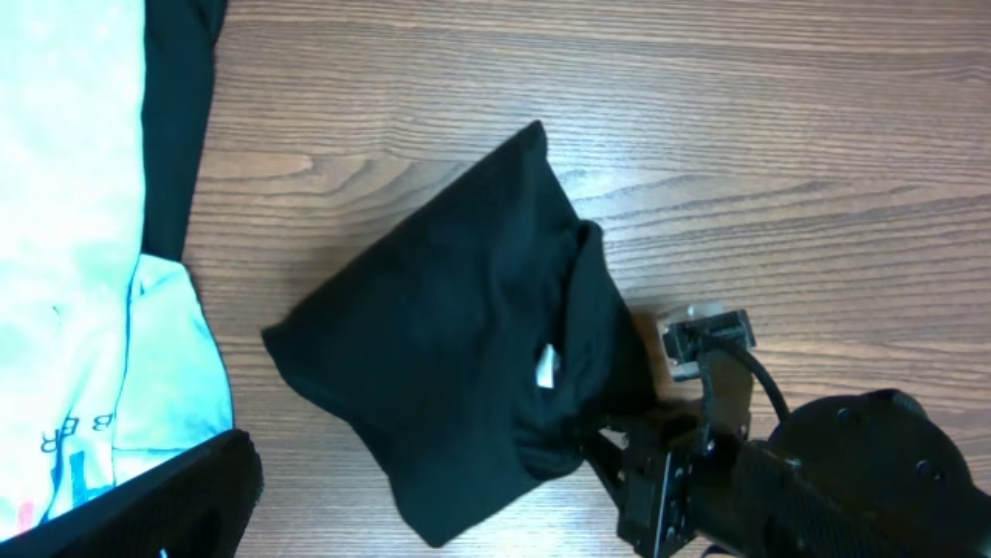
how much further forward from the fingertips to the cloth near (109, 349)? 18.0 centimetres
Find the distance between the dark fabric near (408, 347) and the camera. 31.5 centimetres
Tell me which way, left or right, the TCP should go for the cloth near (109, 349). left
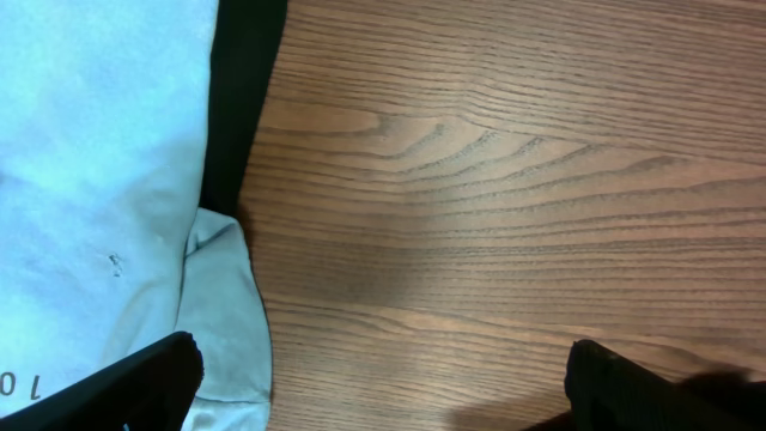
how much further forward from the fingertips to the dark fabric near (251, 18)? 17.1 centimetres
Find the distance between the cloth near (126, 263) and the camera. 21.9 centimetres
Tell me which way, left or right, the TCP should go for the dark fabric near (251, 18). left
